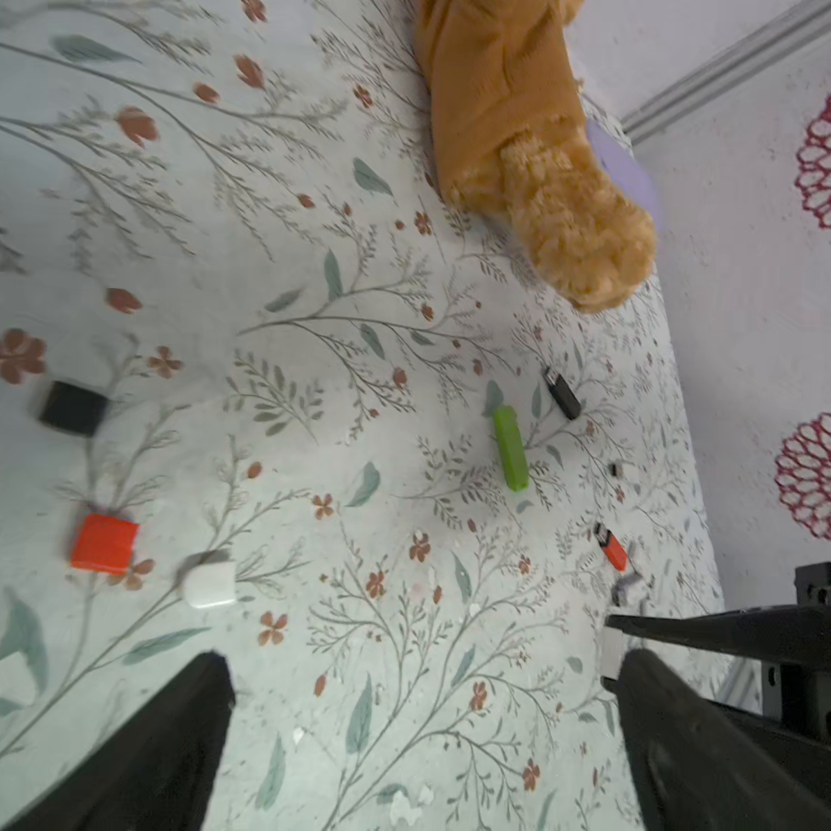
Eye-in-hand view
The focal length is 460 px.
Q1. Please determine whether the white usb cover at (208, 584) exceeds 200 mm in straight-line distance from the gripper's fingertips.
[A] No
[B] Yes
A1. A

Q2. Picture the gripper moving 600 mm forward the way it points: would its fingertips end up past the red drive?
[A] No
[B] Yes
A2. B

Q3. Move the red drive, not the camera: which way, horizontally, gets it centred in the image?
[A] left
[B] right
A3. A

